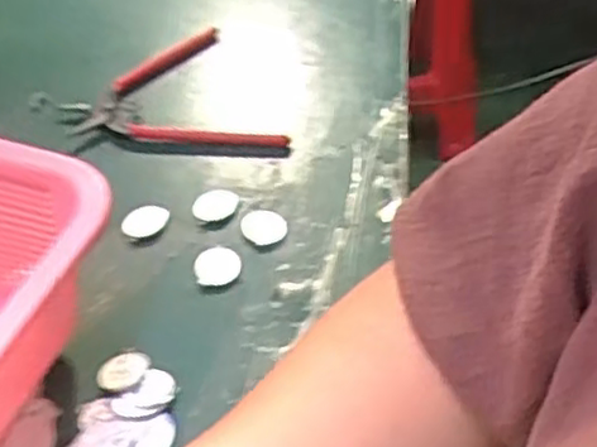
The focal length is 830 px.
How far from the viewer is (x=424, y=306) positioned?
0.31 metres

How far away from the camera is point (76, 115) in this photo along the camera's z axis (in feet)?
1.75

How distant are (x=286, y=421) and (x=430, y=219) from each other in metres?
0.10

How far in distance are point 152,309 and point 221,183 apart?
0.10m

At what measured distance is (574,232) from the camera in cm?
23.3

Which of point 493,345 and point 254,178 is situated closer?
point 493,345

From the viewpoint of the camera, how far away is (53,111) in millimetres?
540

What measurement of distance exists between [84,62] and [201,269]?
240 mm

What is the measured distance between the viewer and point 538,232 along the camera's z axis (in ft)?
0.87

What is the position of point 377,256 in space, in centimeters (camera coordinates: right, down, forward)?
(4.3, 1.8, 44.7)

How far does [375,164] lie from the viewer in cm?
51.0

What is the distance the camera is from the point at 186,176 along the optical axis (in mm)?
494

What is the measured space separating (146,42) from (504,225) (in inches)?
15.04

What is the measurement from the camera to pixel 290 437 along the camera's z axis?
11.10 inches

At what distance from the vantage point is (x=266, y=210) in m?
0.48

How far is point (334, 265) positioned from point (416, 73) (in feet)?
3.85

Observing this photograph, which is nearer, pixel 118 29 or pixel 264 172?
pixel 264 172

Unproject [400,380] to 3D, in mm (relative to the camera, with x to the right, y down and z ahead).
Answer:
(36, 56, 294)

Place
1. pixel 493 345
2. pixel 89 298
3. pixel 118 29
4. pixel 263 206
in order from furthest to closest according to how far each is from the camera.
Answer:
pixel 118 29 > pixel 263 206 > pixel 89 298 > pixel 493 345

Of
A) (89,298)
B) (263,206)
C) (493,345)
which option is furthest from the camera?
(263,206)

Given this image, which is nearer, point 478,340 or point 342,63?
point 478,340

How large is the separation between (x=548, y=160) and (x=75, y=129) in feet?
1.13

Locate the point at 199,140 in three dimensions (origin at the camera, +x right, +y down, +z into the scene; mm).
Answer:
(-61, -51, 515)
